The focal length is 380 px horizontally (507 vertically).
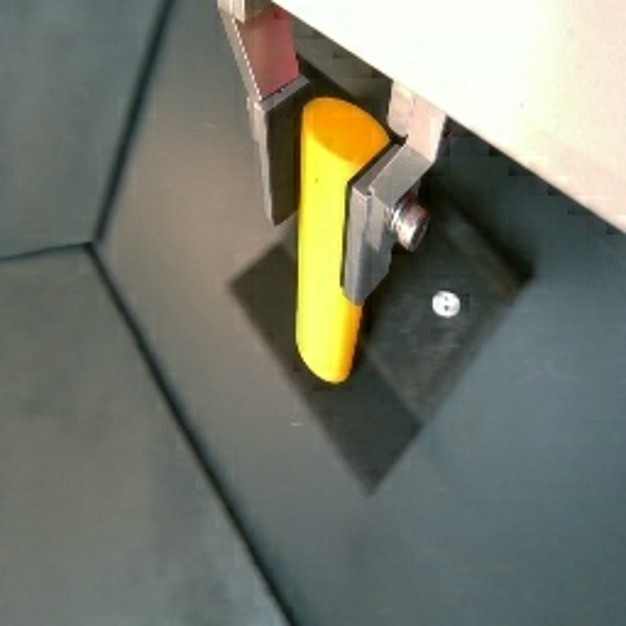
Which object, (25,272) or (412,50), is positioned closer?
(412,50)

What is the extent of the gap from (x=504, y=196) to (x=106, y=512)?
0.307 meters

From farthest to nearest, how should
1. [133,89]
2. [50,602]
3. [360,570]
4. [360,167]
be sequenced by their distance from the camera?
[133,89], [50,602], [360,570], [360,167]

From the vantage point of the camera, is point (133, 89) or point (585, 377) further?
point (133, 89)

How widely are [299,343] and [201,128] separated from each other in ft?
0.515

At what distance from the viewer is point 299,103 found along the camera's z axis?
0.133 meters

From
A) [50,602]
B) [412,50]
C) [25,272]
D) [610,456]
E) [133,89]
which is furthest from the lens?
[25,272]

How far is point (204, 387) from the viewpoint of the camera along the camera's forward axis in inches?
11.80

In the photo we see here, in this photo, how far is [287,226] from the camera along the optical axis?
0.240 metres

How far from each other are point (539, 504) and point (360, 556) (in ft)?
0.344

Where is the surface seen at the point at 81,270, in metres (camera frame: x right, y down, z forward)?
(-0.214, -0.031, 0.362)

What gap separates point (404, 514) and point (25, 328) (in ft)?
1.119

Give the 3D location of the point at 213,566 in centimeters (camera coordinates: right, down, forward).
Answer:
(-6.6, 13.6, 27.1)

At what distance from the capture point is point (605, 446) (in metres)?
0.164

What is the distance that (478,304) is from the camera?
0.182m

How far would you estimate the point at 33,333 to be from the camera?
13.32 inches

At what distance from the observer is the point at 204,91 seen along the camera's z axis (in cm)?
27.6

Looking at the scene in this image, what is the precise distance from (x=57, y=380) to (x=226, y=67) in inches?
9.41

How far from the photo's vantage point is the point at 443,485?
0.204 m

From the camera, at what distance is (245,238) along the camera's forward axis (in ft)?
0.869

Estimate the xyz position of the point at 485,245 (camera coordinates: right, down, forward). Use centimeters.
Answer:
(8.6, -2.4, 18.2)

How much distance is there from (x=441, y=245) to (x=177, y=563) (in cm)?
24.1
